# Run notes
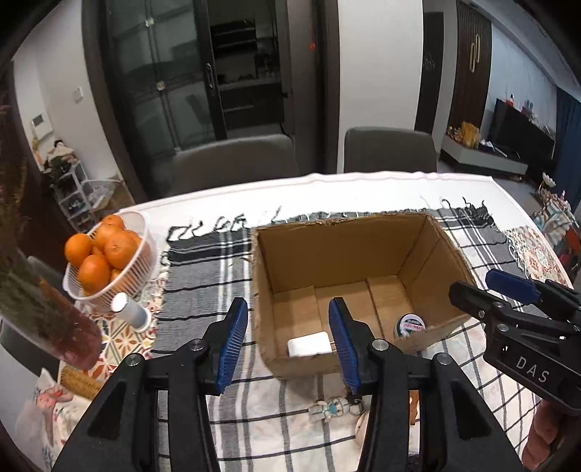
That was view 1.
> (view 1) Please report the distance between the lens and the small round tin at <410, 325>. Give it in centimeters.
27.2
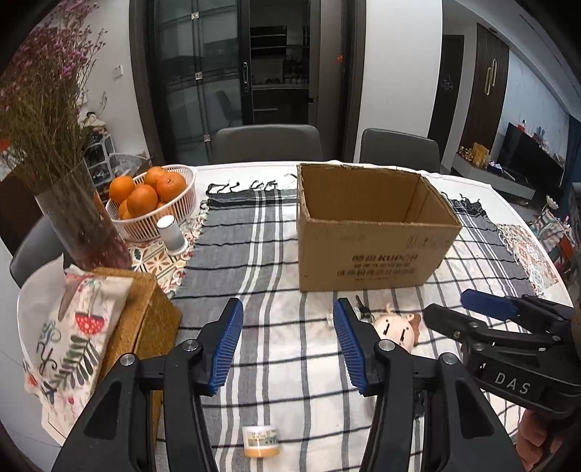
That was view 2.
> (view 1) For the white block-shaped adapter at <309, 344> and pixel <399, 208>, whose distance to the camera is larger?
pixel <399, 208>
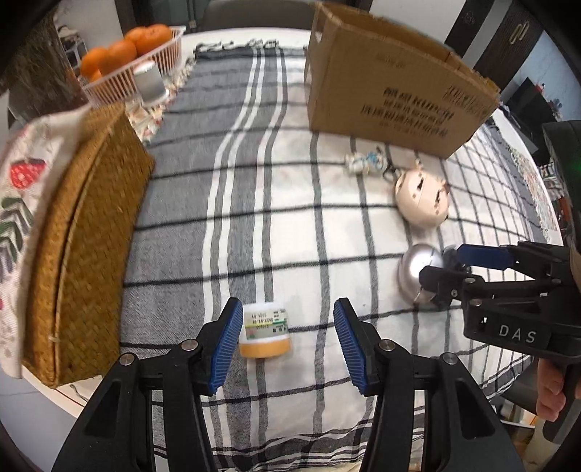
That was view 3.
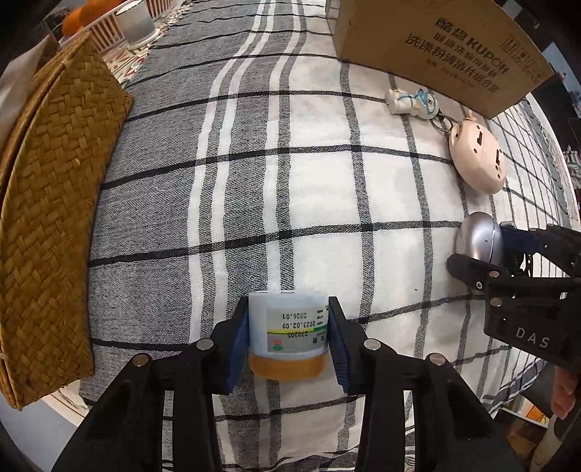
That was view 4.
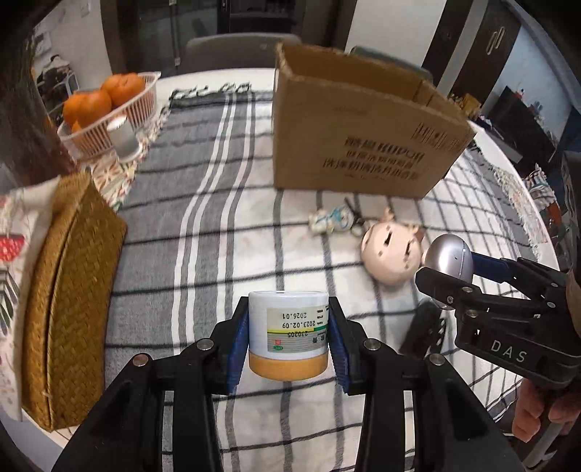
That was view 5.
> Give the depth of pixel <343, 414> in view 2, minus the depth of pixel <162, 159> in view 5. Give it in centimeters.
-6.4
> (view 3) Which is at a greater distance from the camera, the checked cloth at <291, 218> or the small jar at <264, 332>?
checked cloth
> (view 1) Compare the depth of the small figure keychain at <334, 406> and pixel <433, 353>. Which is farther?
pixel <433, 353>
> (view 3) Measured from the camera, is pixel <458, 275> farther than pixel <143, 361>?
Yes.
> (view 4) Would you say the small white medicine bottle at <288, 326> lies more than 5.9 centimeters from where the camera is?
Yes.
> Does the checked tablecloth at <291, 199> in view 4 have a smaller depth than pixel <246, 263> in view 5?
Yes.
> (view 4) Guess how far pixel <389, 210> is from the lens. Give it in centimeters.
13.7
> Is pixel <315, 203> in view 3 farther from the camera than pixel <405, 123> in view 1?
No.
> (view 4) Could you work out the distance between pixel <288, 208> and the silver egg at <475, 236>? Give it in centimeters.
13.5
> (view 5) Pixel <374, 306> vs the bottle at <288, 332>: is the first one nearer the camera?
No.
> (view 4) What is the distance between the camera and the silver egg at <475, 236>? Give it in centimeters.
11.7
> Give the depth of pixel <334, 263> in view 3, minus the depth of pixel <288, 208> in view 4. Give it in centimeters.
7.2
